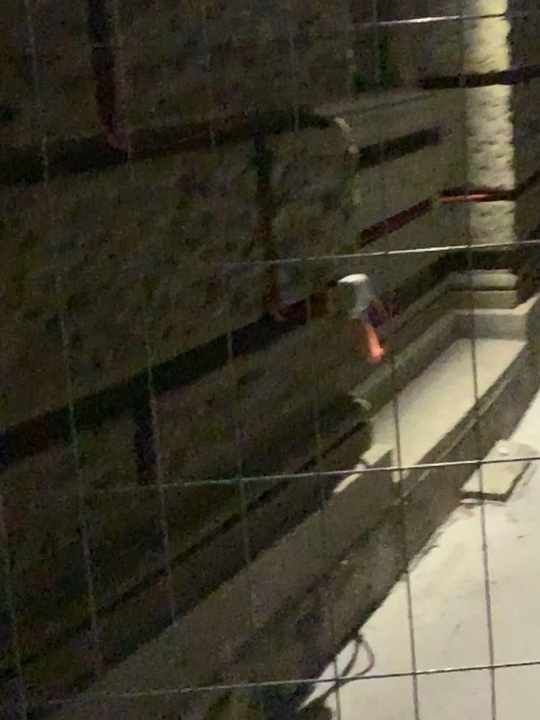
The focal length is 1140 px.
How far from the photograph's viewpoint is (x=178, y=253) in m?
2.52

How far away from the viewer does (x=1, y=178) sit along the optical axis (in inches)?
83.3

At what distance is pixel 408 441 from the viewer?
3844 millimetres

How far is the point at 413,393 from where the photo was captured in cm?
423

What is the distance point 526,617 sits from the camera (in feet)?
10.7

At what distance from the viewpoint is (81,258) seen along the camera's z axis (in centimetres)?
225

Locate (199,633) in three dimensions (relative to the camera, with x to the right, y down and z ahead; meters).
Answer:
(-0.16, 0.63, 2.71)

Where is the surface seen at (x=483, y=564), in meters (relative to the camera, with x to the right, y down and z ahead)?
(0.45, 0.43, 2.48)

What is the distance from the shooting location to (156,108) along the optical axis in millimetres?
2396

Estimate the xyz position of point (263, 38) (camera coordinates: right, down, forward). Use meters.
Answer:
(-0.02, -0.79, 2.76)

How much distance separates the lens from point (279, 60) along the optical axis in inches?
112

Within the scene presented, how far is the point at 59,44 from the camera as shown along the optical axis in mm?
2047
